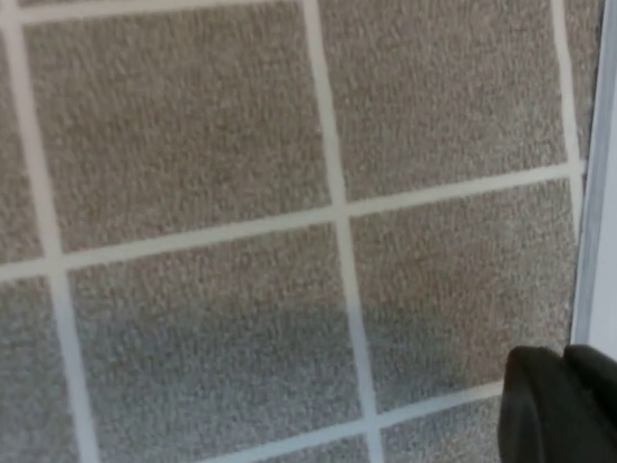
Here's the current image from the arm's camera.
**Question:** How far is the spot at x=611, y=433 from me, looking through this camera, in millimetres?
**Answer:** 84 mm

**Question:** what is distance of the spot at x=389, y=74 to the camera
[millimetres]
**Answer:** 146 mm

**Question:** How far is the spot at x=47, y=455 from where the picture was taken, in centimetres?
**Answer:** 13.4 cm

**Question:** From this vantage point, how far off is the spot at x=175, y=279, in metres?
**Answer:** 0.137 m

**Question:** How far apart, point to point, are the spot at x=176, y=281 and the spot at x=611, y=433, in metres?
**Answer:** 0.084 m

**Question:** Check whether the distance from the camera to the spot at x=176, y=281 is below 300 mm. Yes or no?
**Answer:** yes

